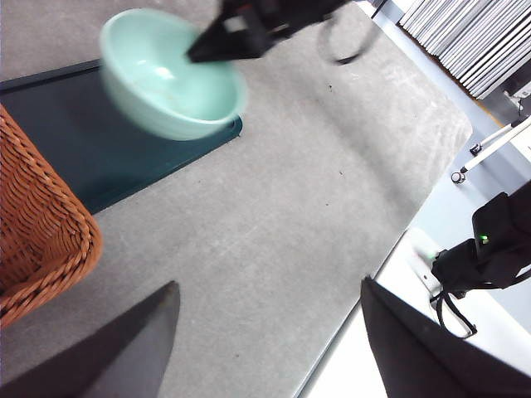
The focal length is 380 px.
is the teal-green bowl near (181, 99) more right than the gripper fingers No.
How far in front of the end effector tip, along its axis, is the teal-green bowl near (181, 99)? 325 mm.
